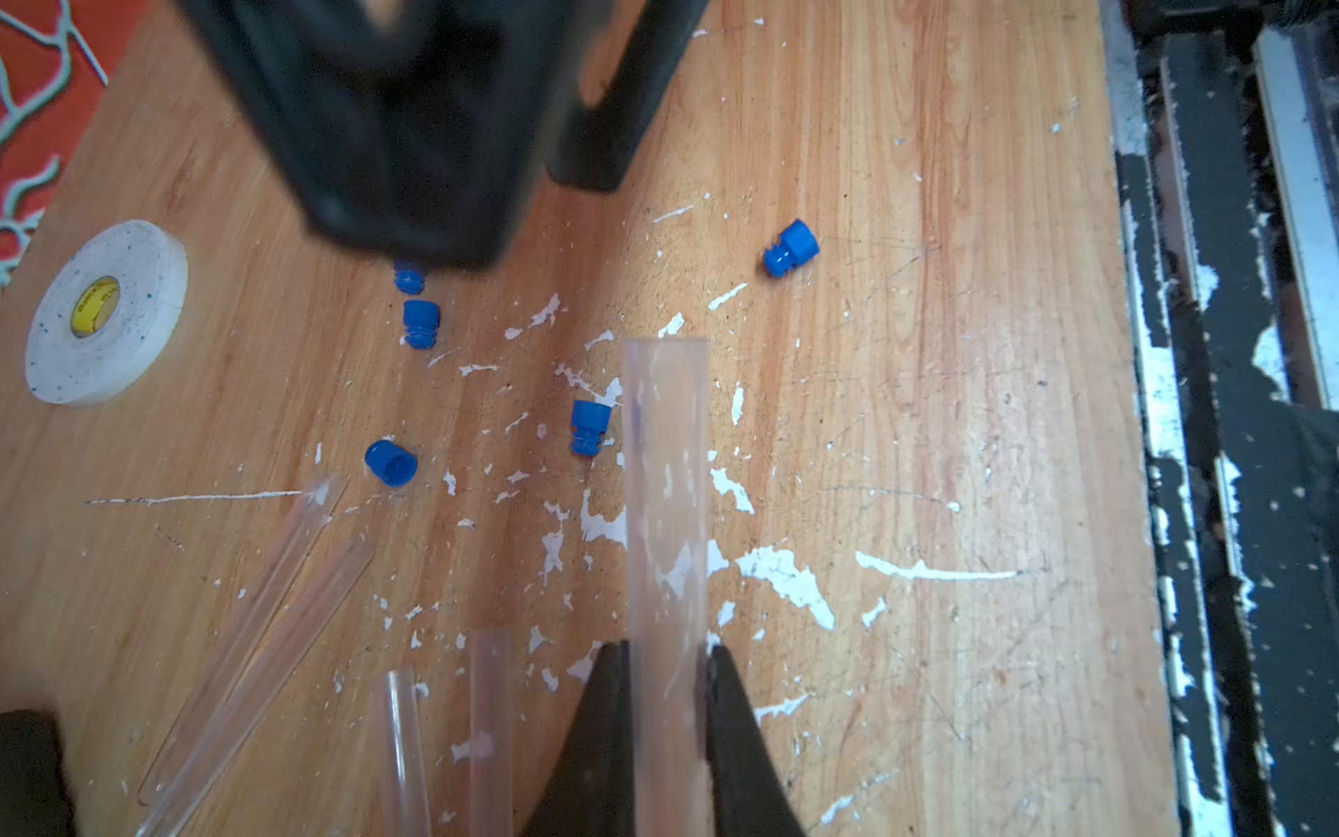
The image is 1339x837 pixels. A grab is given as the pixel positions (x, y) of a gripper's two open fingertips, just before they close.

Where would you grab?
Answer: [[379, 324], [478, 322]]

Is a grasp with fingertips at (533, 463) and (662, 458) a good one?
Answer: No

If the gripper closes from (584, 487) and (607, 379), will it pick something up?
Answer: Yes

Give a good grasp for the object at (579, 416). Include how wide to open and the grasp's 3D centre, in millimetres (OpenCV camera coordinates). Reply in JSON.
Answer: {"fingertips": [[559, 431], [637, 432]], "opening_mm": 36, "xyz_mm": [-35, 11, 203]}

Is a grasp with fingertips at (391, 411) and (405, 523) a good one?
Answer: Yes

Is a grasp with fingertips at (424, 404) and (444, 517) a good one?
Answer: No

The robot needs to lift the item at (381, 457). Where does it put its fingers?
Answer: [[376, 499], [418, 428]]

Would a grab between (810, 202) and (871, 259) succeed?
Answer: No

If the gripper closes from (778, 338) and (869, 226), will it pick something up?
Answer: No

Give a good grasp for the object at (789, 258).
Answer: [[763, 226], [817, 287]]

